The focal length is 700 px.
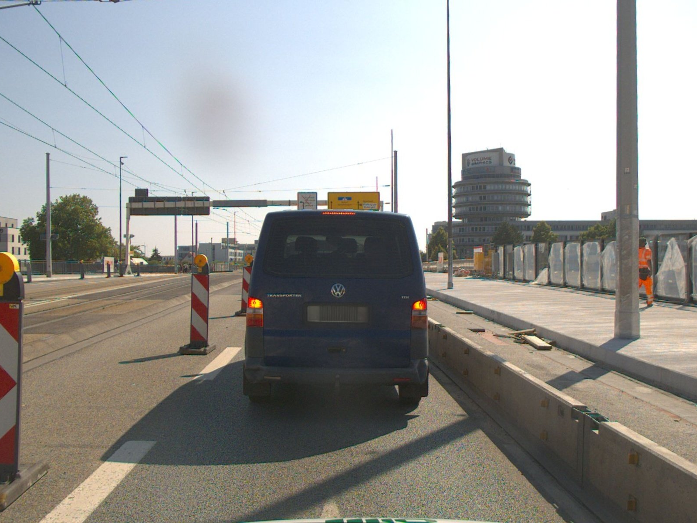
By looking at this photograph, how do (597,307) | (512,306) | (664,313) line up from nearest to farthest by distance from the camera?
(664,313), (597,307), (512,306)

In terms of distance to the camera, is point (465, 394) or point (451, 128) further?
point (451, 128)

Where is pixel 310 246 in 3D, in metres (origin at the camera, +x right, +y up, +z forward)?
(-0.36, 0.14, 6.73)

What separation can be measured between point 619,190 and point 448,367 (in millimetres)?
4699

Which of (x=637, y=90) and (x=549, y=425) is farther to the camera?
(x=637, y=90)

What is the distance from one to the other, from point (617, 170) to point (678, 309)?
21.3 ft

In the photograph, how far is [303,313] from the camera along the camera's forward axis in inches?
262

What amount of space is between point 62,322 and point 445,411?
31.5ft

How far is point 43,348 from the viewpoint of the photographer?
10551mm

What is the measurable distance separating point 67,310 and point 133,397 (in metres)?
10.3

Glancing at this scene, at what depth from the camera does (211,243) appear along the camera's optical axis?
441 inches

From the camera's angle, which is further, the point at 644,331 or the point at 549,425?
the point at 644,331

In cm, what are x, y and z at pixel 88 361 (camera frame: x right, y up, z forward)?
(-370, -136, 1000)

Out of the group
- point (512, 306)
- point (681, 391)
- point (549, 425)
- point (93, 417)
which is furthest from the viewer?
point (512, 306)

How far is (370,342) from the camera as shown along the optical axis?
663cm

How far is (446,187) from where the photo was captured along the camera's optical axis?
101 feet

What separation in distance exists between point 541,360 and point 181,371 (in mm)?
5410

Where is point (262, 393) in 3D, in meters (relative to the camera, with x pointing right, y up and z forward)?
(-0.86, -1.25, 7.03)

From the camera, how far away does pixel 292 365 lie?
261 inches

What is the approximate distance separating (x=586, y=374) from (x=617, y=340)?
2.08 meters

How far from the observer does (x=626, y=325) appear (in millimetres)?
12214

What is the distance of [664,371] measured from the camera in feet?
30.6

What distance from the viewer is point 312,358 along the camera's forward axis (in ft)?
21.7
